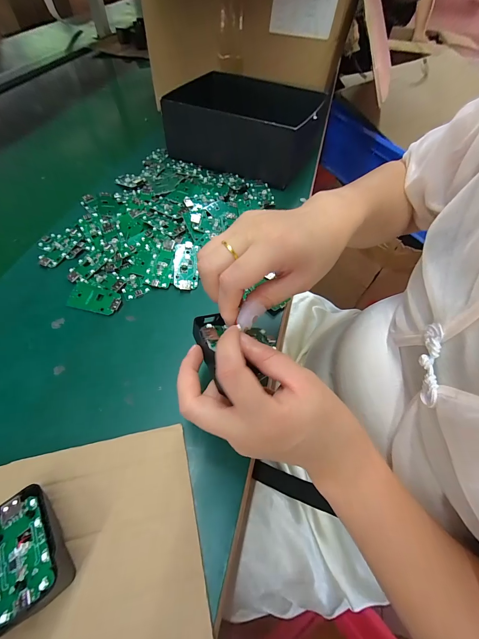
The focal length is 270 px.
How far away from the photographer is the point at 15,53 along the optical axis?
3.570 ft

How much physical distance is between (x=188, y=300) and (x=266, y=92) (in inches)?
17.57

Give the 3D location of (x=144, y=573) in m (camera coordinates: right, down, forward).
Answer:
(-0.067, 0.177, 0.188)

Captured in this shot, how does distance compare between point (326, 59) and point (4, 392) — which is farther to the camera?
point (326, 59)

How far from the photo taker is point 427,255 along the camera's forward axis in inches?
9.42

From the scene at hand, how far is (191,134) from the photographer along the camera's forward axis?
447mm

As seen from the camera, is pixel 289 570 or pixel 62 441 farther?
pixel 289 570

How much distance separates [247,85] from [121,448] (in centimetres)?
63.0

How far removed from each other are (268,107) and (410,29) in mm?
2340

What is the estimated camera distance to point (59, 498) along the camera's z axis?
203 mm

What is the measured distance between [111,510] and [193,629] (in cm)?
9.1

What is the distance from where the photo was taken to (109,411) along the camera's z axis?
0.24 meters

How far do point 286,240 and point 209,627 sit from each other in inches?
9.95

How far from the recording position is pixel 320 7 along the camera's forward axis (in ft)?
1.40

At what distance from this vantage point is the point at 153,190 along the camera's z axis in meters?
0.41

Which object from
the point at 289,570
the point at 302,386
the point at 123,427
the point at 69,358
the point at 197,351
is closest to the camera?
the point at 302,386

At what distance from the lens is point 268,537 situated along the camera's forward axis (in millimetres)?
318

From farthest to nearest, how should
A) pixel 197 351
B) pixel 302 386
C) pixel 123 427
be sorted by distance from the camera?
pixel 123 427 > pixel 197 351 > pixel 302 386

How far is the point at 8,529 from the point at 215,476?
0.14 meters

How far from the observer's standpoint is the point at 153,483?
21.6cm

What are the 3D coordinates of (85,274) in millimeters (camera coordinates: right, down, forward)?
(-191, -55, 324)

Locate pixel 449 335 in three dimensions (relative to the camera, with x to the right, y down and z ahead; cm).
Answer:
(15.5, 1.1, 20.9)
